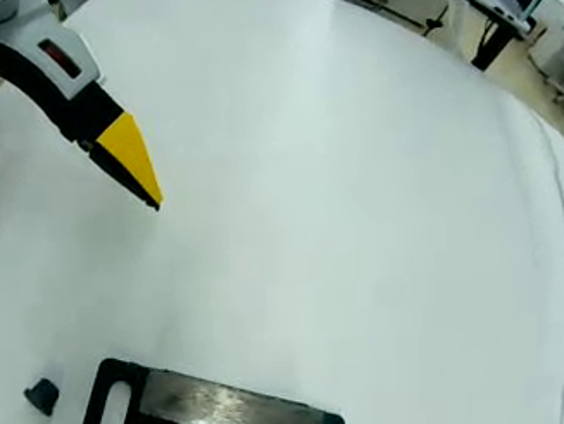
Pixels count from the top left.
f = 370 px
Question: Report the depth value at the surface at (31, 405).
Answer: 13.6 cm, roughly.

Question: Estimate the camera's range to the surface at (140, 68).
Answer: About 27.7 cm.

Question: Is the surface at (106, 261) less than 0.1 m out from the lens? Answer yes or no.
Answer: no

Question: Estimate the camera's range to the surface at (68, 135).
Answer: Maybe 14.2 cm.

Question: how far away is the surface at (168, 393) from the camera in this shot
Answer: I'd say 12.7 cm.

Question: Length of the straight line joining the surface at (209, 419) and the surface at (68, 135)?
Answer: The distance is about 13.8 cm.

